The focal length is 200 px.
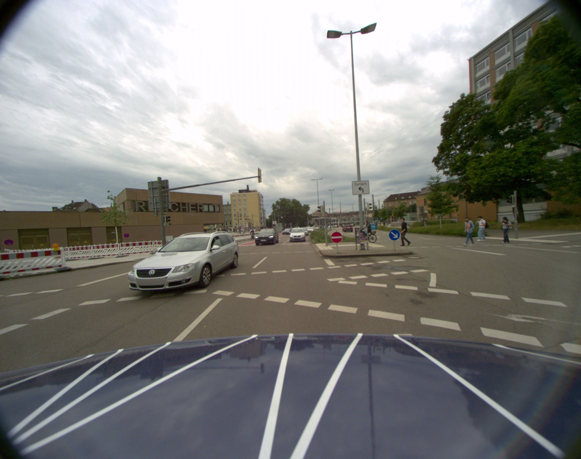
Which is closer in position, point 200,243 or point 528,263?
point 200,243

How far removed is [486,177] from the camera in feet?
64.7

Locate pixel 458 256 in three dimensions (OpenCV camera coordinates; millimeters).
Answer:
(7974, 1181, 9778)

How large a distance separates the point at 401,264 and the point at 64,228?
30.8 meters

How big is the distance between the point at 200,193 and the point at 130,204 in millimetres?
9006

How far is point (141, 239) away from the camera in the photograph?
2587 centimetres

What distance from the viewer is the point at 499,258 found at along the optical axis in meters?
8.74

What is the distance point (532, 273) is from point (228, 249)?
32.7 ft

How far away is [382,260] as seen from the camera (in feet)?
30.6

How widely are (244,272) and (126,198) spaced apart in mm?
25531

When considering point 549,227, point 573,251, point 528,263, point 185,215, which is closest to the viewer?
point 528,263

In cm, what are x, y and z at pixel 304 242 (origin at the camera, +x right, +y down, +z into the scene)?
(139, 115, 2232)

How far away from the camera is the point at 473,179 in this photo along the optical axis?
21098 mm

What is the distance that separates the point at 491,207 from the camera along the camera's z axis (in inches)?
1379

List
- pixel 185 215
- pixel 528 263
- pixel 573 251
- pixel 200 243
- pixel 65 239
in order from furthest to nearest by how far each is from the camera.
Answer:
pixel 185 215 > pixel 65 239 > pixel 573 251 > pixel 528 263 > pixel 200 243

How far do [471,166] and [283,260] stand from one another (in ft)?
80.4

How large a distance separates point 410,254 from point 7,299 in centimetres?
1475

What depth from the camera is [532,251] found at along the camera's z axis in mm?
10557

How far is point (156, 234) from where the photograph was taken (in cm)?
2709

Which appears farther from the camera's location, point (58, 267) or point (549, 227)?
point (549, 227)

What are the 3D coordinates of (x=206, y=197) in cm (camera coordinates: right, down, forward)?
(-1339, -541, 3220)

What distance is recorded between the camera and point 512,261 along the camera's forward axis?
26.6ft

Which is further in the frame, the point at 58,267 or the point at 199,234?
the point at 199,234
